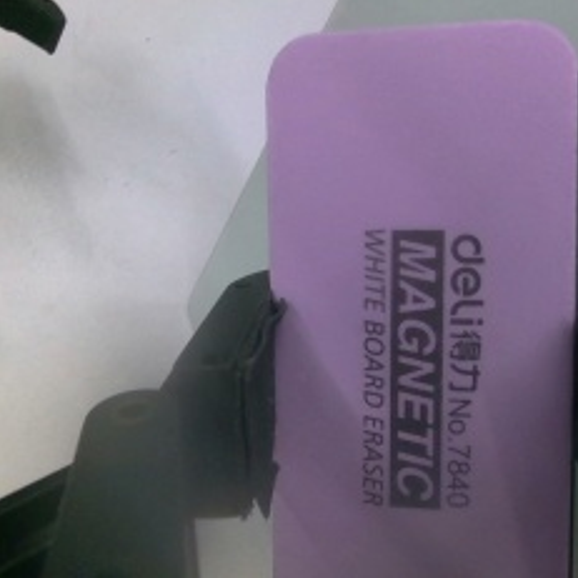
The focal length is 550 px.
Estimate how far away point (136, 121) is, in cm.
30.0
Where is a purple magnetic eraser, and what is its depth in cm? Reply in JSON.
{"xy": [424, 113], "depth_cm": 8.6}
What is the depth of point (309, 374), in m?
0.09
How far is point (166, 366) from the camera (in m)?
0.23
